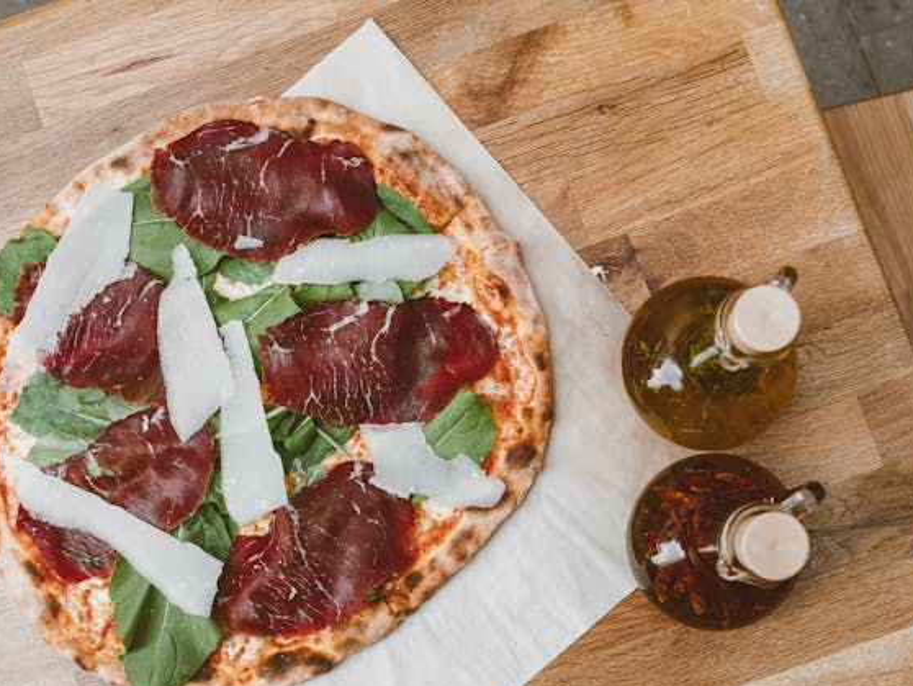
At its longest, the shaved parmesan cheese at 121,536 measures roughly 123 millimetres.
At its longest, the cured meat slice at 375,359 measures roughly 114 millimetres.
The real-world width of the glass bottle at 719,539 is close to 78 millimetres.
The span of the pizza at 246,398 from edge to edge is 301 millimetres.
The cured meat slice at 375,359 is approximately 60 millimetres in width.
